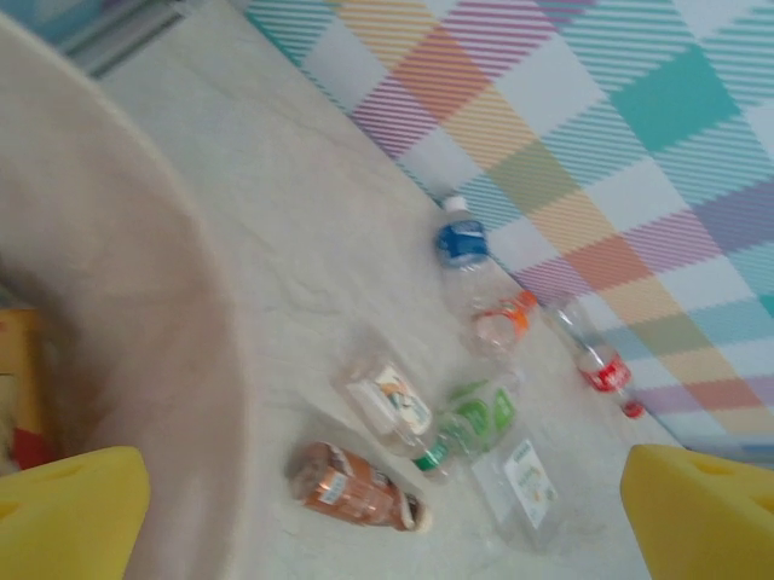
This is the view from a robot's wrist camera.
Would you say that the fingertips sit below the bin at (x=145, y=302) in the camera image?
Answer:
Yes.
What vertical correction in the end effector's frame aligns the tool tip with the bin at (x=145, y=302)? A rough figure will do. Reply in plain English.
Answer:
It's 21 mm down.
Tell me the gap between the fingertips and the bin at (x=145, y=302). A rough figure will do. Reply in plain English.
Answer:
Around 152 mm, I'd say.
